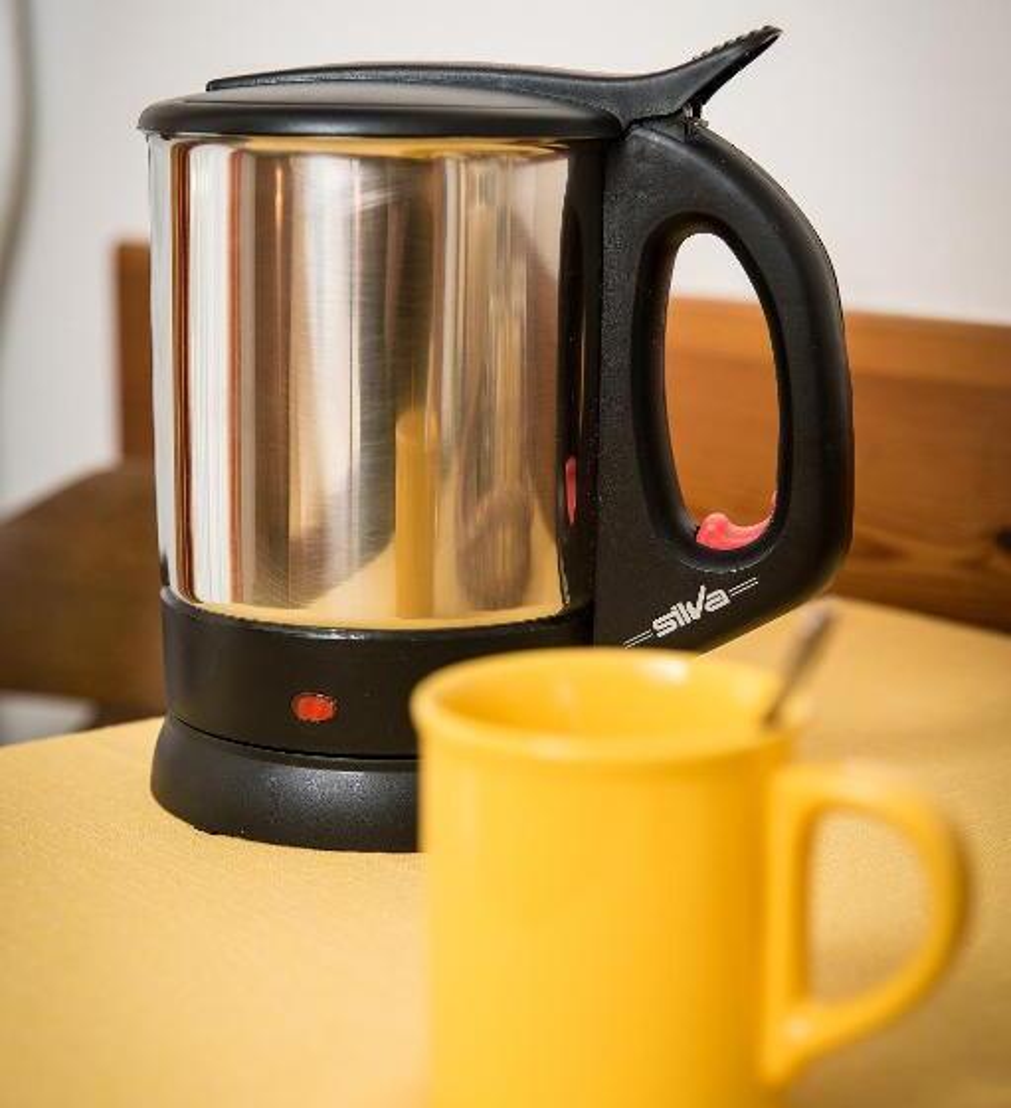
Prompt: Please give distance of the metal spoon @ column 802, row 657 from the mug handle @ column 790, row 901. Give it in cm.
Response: 5.3

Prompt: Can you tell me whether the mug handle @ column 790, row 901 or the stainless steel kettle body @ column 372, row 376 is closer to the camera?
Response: mug handle

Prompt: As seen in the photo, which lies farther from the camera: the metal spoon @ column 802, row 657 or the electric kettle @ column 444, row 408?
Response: electric kettle

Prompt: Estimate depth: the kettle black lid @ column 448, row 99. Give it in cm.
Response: 78.1

